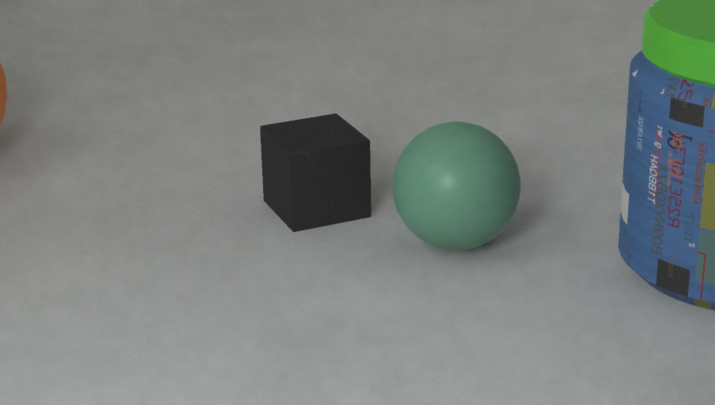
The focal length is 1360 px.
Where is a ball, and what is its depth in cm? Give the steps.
Pixel: (456, 186)
Edges: (411, 140), (501, 230)
Apparent span = √((501 - 411)² + (230 - 140)²) = 127 px
Actual span ≈ 4.8 cm
Distance from the camera = focal length · actual span / apparent span = 1360 · 4.8 / 127 = 51.4 cm
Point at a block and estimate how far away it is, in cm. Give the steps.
Pixel: (316, 171)
Edges: (308, 118), (325, 225)
Apparent span = √((325 - 308)² + (225 - 118)²) = 108 px
Actual span ≈ 4.6 cm
Distance from the camera = focal length · actual span / apparent span = 1360 · 4.6 / 108 = 57.9 cm
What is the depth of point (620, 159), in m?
0.608
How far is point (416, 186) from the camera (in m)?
0.503
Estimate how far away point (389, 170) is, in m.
0.602
